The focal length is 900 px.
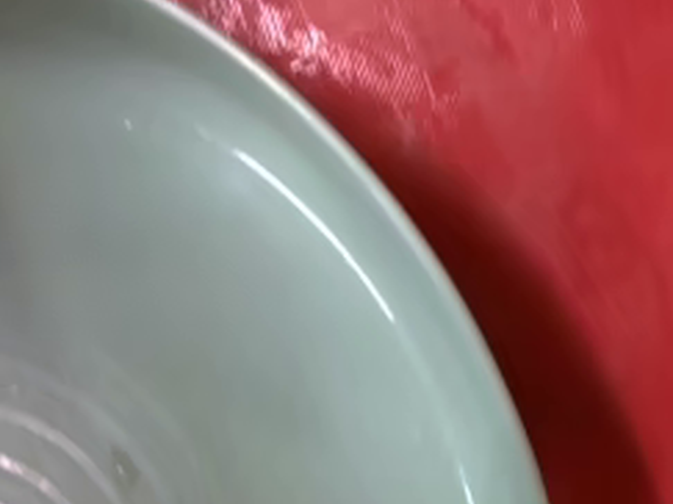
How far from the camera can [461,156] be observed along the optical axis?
0.375 ft

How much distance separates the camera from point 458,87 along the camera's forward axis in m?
0.115

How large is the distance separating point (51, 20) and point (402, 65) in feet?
0.144

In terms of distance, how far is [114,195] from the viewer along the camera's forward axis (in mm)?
126

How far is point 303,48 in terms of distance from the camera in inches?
4.82

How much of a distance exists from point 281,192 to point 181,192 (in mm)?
14

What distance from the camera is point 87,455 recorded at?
0.431 feet

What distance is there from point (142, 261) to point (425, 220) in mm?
38

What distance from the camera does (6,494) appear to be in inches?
5.38

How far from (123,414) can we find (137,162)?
1.33 inches

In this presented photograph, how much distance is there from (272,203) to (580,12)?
45 mm

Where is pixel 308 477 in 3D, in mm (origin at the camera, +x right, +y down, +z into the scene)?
(-3, 29, 118)

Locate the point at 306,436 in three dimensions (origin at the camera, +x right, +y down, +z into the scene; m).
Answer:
(-0.004, 0.024, 0.118)

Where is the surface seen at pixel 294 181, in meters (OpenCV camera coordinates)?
(-0.005, -0.009, 0.116)

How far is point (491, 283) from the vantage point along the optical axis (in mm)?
113

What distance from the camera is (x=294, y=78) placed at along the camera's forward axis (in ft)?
0.403

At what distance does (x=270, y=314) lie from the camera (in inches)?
4.69

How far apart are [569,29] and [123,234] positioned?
63 mm
